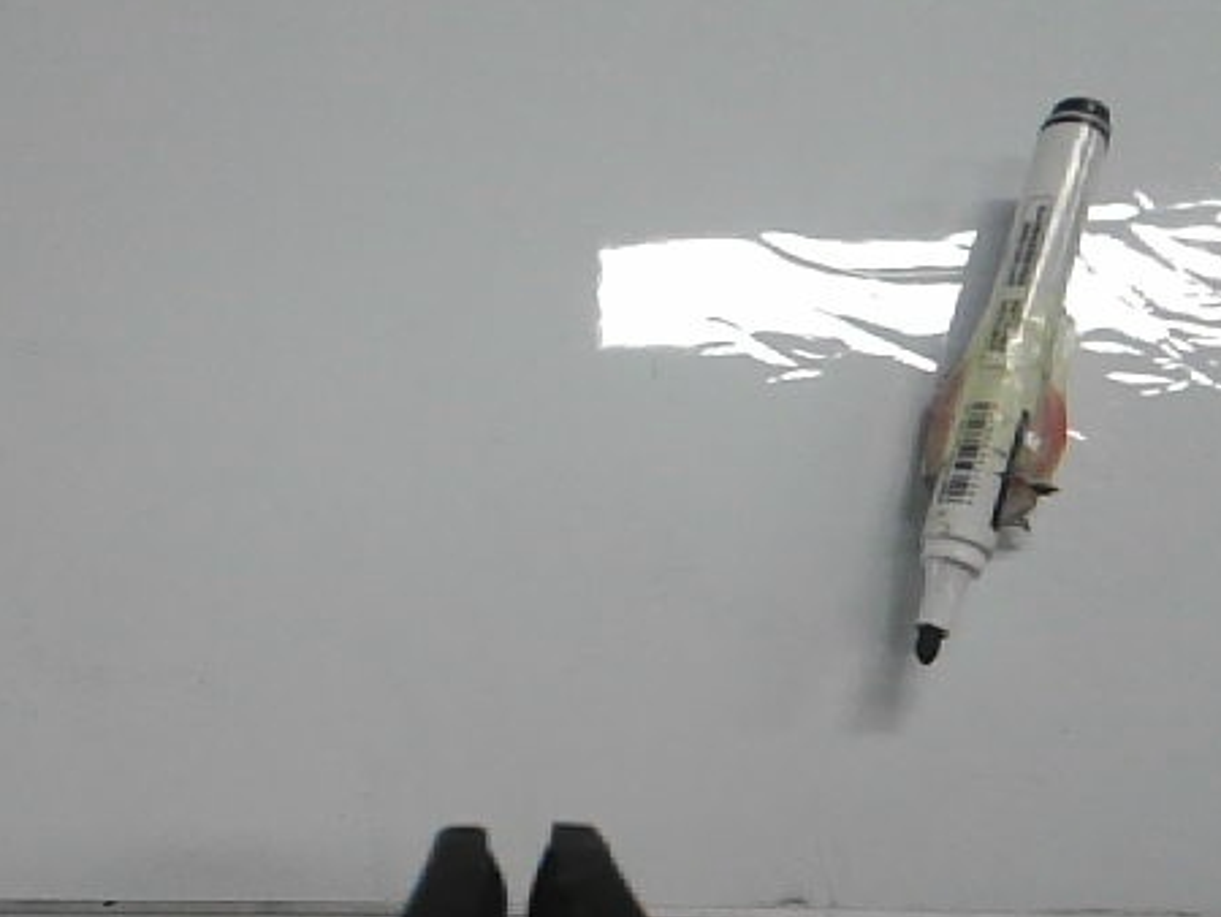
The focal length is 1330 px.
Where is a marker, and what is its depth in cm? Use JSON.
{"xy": [994, 435], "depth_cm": 28.3}
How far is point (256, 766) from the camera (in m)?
0.28
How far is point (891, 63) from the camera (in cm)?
33.9
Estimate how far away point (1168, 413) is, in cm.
31.4
